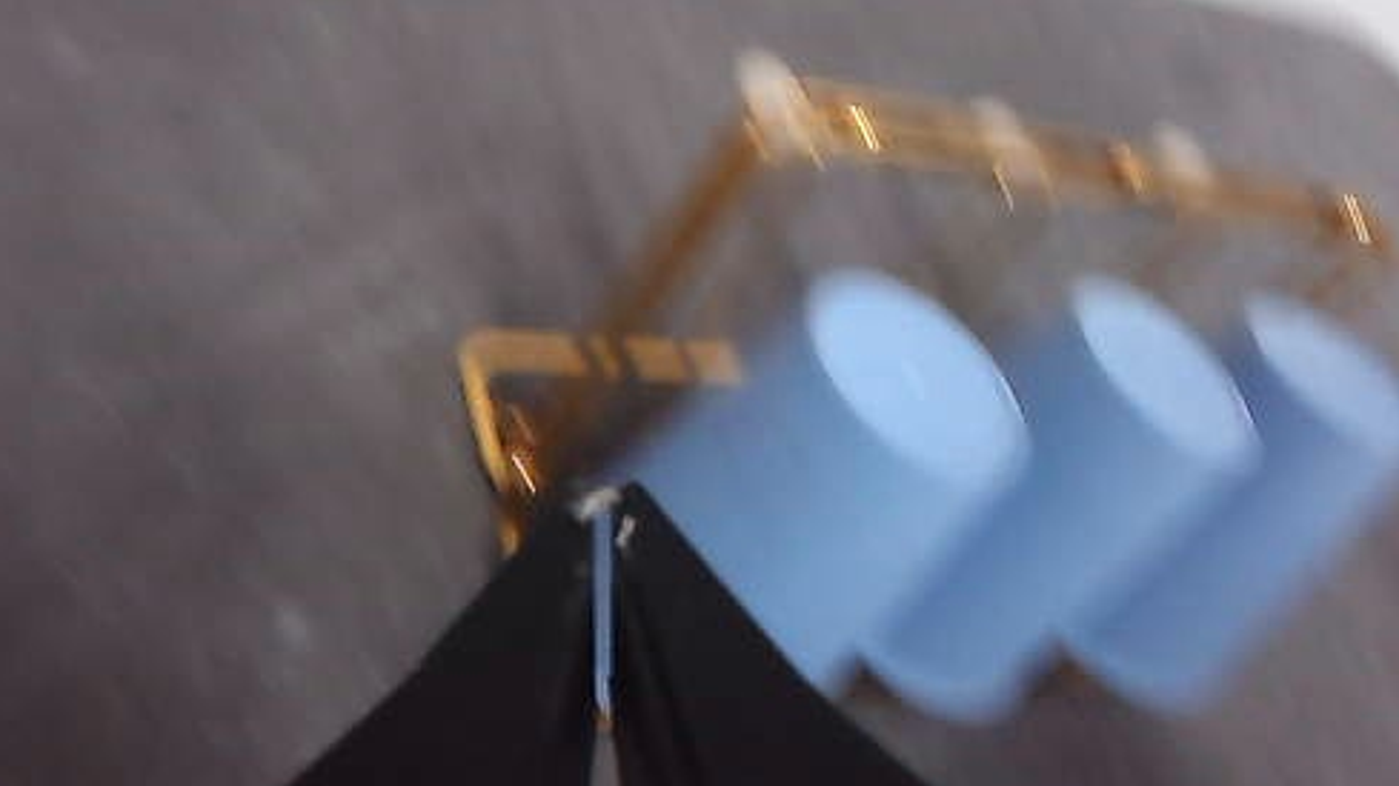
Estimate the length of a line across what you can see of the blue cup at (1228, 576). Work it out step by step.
Real span ≈ 12.5 cm
Opposite edges: (1159, 706), (1356, 341)
Apparent span = √((1356 - 1159)² + (706 - 341)²) = 415 px
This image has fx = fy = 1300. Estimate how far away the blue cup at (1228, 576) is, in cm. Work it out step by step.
Distance from the camera = focal length · real span / apparent span = 1300 · 12.5 / 415 = 39.2 cm
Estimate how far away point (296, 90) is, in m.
0.49
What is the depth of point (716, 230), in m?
0.32
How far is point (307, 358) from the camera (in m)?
0.41
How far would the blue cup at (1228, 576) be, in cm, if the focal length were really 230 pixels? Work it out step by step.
Distance from the camera = focal length · real span / apparent span = 230 · 12.5 / 415 = 6.9 cm
